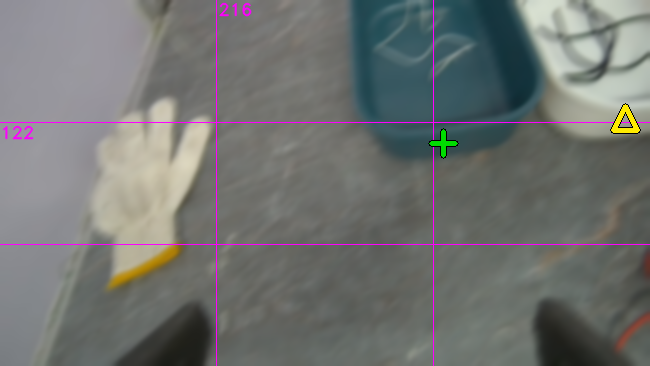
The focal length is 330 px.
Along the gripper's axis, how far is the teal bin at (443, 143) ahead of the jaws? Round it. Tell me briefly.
It's 19 centimetres.

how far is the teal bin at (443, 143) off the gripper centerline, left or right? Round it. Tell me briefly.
Estimate: 7 centimetres to the right.

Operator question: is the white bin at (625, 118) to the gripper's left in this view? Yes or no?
No.

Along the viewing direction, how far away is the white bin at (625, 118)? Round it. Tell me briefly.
26 centimetres.

